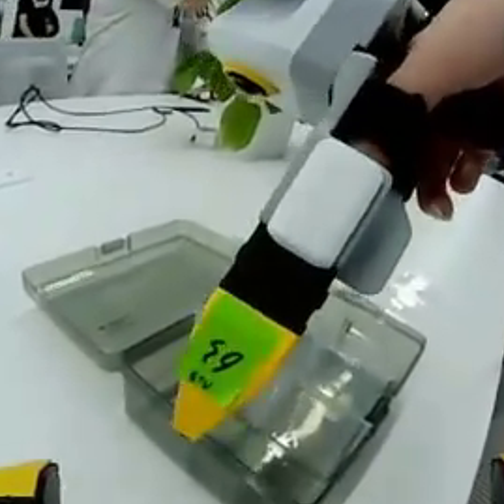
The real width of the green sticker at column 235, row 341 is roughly 2.5 centimeters.
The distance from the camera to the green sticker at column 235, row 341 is 13.2 centimeters.
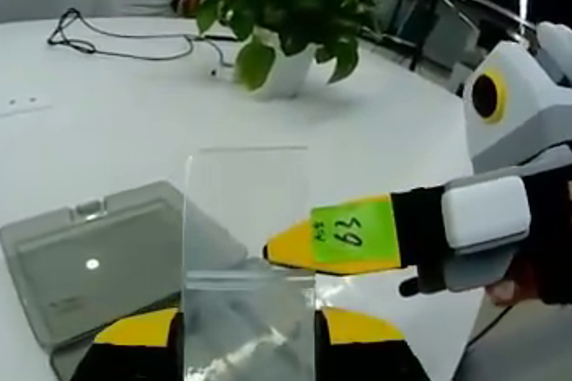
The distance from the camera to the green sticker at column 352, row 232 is 11.1 centimeters.
